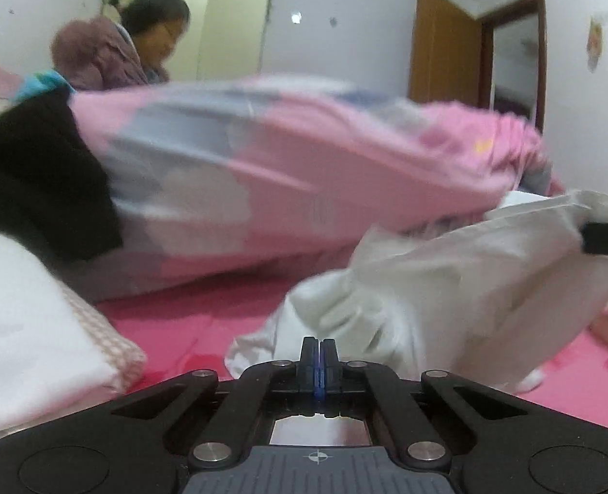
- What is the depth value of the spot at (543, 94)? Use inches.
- Roughly 67.8 inches.
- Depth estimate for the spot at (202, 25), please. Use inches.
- About 71.8 inches from the camera.
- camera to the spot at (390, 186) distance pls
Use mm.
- Roughly 466 millimetres from the viewpoint.
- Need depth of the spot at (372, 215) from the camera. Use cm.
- Looks like 49.2 centimetres.
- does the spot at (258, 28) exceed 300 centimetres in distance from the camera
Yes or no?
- No.
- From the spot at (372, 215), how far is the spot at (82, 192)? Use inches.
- Best guess: 14.7 inches.
